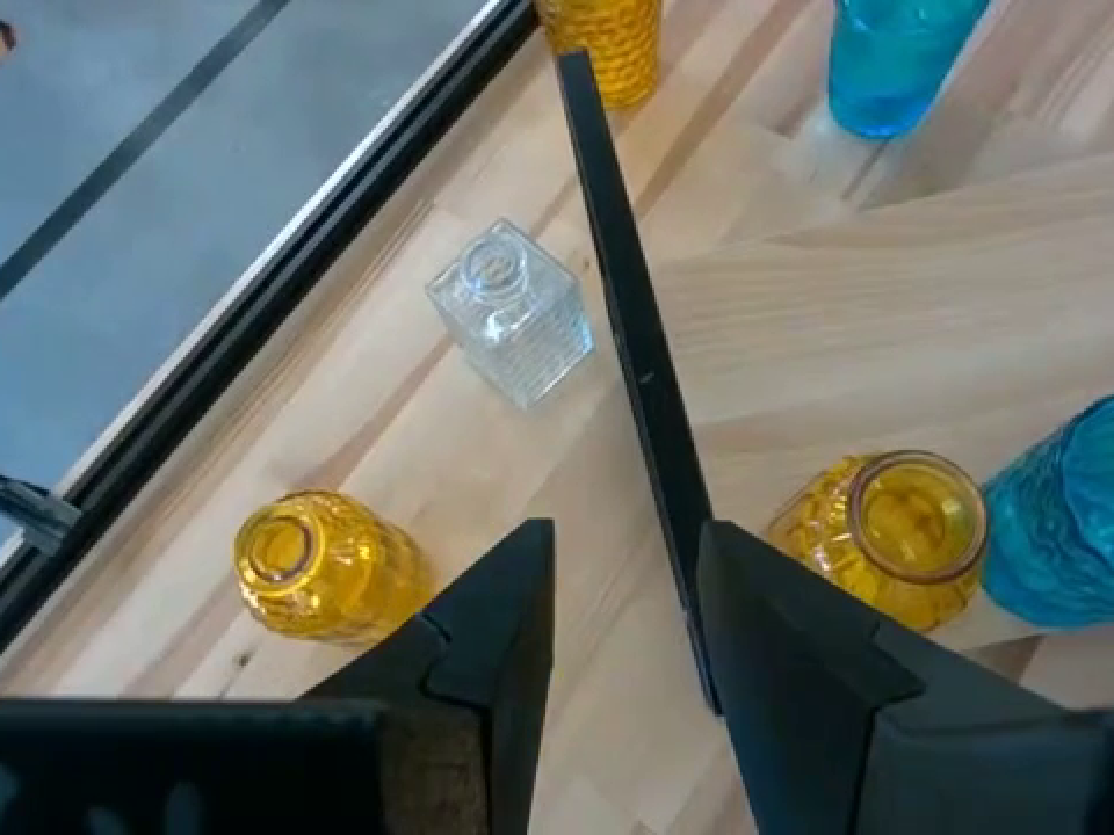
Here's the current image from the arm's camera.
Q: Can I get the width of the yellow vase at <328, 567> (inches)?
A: Looks like 2.4 in.
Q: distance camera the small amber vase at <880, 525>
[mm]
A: Roughly 200 mm.
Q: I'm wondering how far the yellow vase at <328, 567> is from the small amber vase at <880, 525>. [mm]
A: 196 mm
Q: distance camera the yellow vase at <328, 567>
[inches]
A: About 11.2 in.
